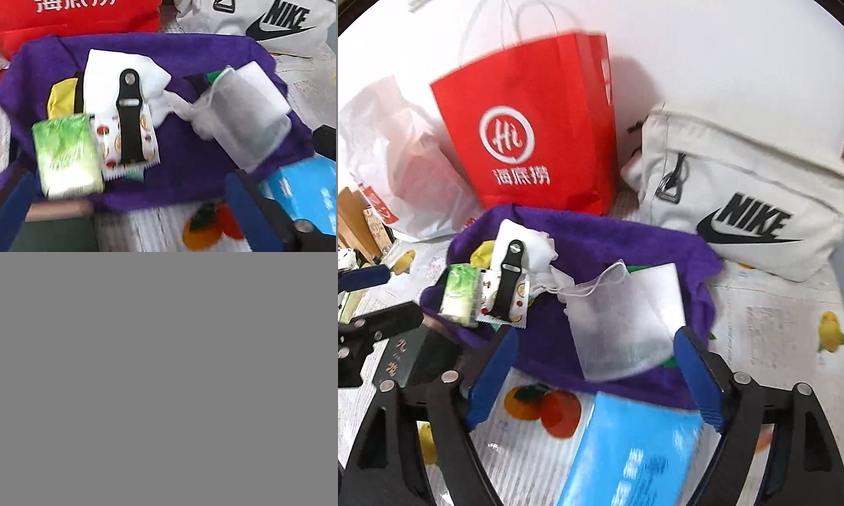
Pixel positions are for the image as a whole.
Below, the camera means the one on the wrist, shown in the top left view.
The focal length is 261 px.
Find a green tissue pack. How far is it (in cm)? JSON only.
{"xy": [67, 154], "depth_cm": 22.6}
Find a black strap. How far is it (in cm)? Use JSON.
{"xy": [129, 116], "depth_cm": 25.5}
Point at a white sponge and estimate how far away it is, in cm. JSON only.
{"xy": [256, 71], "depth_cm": 30.2}
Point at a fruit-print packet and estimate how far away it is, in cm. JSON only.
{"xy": [150, 150], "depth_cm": 26.1}
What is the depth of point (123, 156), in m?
0.248
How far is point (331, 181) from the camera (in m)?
0.206
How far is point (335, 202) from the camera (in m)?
0.192
